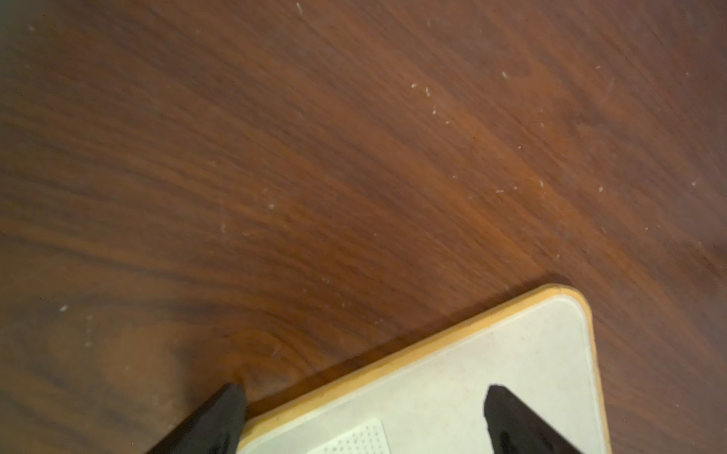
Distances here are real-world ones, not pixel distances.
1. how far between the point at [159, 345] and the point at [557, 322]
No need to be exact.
It's about 0.18 meters.
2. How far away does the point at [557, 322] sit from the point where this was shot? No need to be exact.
That's 0.14 meters.
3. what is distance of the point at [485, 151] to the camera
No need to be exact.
Estimated at 0.12 meters.
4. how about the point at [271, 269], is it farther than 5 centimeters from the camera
yes
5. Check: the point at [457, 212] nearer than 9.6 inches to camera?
yes
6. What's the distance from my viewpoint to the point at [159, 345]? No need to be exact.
About 0.09 meters.
